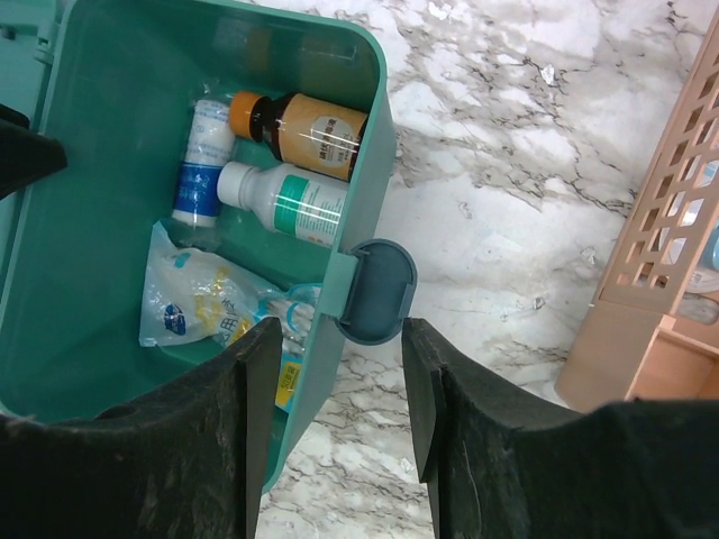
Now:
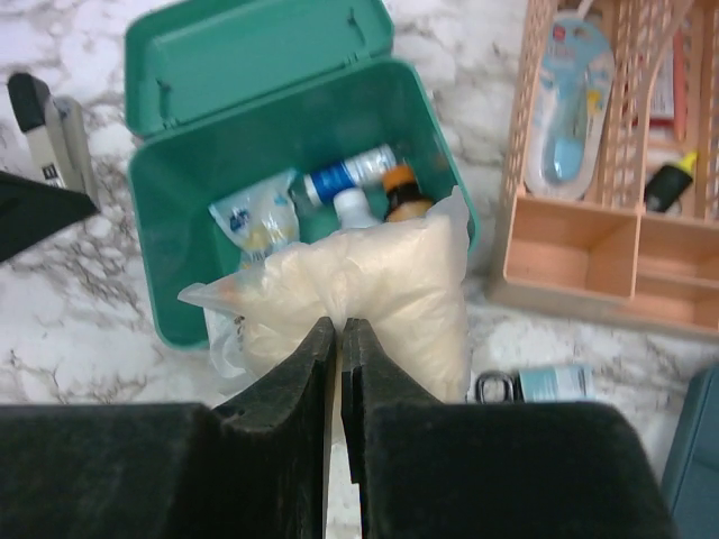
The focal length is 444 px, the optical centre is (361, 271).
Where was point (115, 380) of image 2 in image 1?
hidden
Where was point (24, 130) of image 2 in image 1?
out of view
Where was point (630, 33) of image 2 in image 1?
out of view
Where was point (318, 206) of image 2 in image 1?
hidden
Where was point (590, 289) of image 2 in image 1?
hidden
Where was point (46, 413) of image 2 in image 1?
on the gripper
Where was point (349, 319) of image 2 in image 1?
moved
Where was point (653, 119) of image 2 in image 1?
out of view
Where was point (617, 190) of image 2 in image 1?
out of view
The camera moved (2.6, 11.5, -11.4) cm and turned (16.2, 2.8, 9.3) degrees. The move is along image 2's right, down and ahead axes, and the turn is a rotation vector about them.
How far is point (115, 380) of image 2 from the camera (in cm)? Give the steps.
In image 1: hidden, so can't triangulate
Depth by eye ≈ 40.6 cm
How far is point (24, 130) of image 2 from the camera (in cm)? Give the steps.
In image 1: out of view, so can't triangulate
Depth by eye ≈ 42.2 cm
